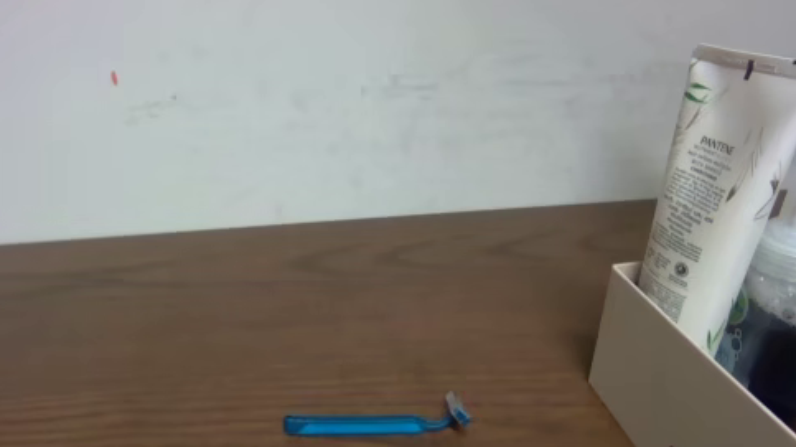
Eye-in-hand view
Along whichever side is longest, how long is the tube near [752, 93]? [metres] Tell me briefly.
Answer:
The true length of the tube near [752, 93], not its pixel size, is 0.128 m.
